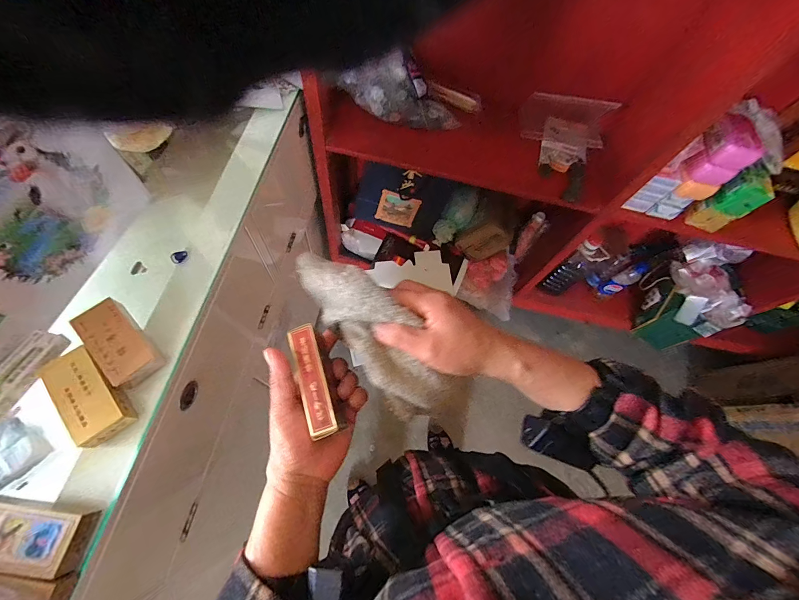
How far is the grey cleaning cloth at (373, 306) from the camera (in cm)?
32.6
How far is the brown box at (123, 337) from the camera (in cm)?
40.6
